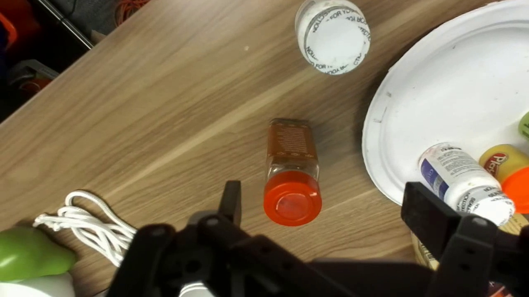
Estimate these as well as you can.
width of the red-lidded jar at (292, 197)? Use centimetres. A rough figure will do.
Approx. 4 centimetres.
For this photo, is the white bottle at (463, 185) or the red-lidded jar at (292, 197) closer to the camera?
The red-lidded jar.
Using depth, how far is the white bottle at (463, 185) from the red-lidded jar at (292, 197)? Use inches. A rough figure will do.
Approx. 6 inches.
